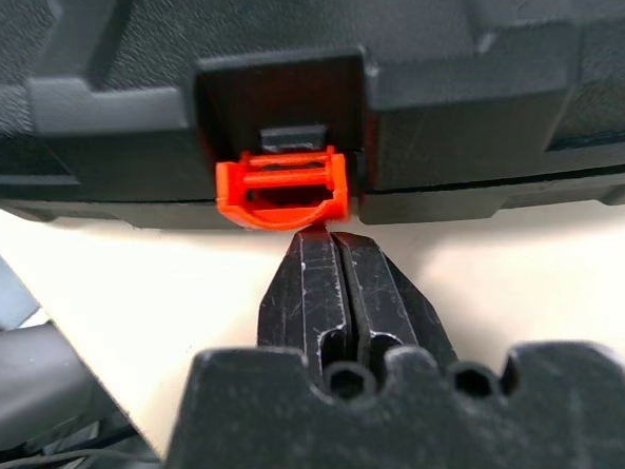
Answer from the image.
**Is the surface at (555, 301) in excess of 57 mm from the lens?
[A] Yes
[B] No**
[A]

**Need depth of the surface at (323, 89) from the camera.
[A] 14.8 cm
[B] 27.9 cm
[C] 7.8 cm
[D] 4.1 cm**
[C]

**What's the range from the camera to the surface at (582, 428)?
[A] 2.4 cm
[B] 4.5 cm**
[B]

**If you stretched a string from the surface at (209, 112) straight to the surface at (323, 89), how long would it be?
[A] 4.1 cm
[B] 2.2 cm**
[B]

